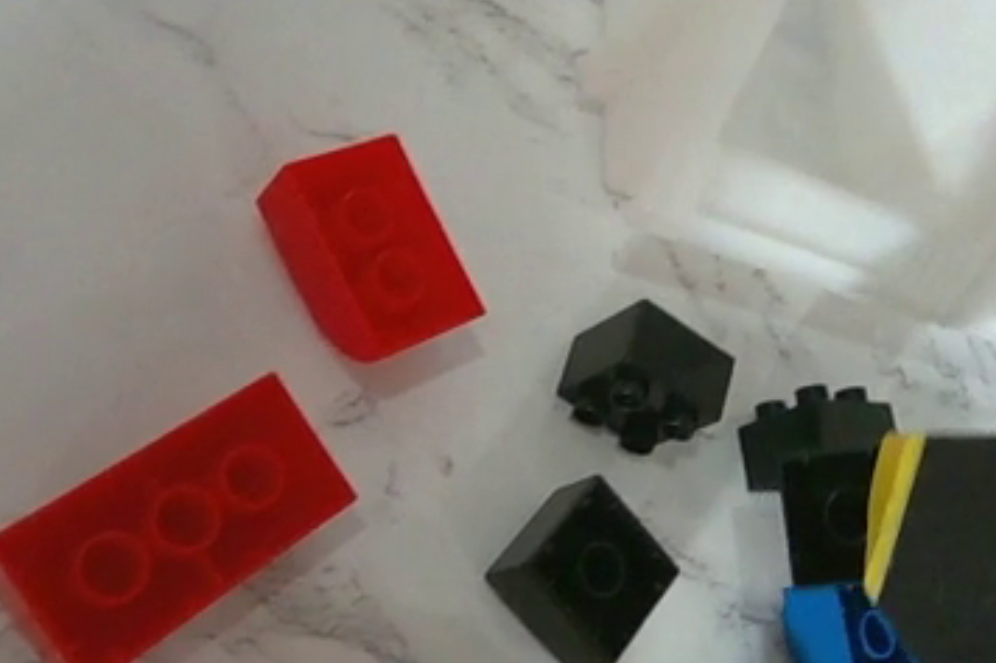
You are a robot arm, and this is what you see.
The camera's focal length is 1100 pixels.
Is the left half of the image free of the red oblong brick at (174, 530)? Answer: no
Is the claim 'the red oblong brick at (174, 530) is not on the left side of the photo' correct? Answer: no
